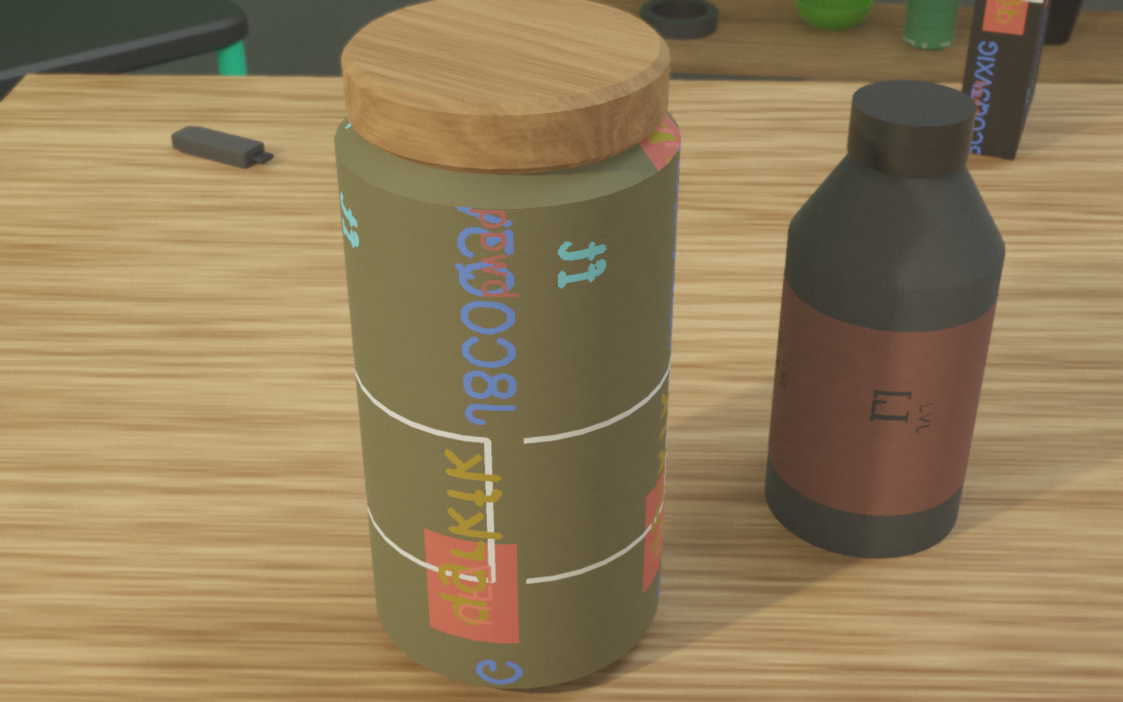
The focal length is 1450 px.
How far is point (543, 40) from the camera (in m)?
0.301
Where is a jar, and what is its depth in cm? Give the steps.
Position in the image: (511, 328)
Endpoints: (353, 344), (670, 344)
Size in the image = 670 - 353 = 317 px
Physical size ≈ 7.0 cm
Depth = focal length · physical size / size in the image = 1450 · 7.0 / 317 = 32.0 cm
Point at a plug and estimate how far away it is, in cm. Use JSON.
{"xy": [220, 146], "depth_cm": 61.2}
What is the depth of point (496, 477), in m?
0.313
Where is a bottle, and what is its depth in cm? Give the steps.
Position in the image: (884, 331)
Endpoints: (842, 554), (924, 82)
Size in the image = √((924 - 842)² + (554 - 82)²) = 479 px
Physical size ≈ 12.8 cm
Depth = focal length · physical size / size in the image = 1450 · 12.8 / 479 = 38.7 cm
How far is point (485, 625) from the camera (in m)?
0.337
